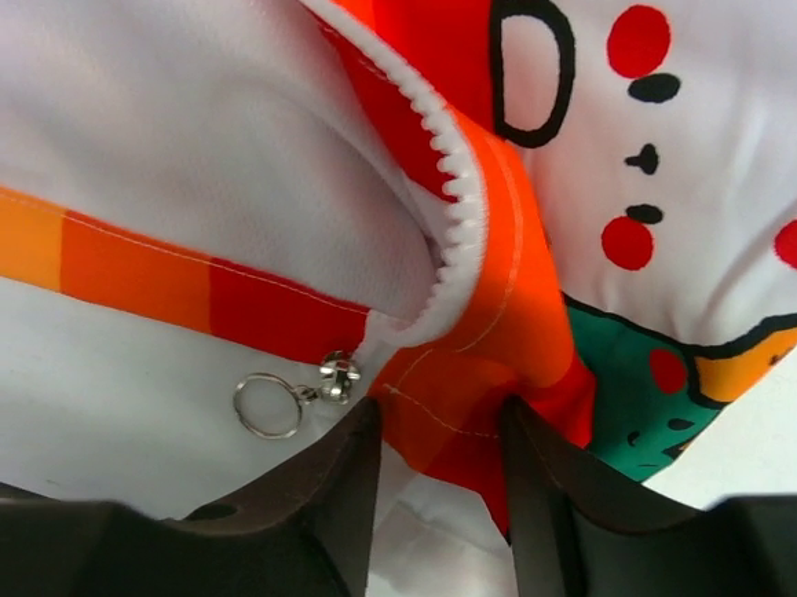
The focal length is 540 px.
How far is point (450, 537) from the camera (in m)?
0.16
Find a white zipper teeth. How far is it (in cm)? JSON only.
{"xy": [457, 277], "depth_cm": 10.4}
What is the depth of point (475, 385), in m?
0.13
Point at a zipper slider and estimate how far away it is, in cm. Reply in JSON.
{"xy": [337, 370], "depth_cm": 14.7}
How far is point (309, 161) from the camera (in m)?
0.13
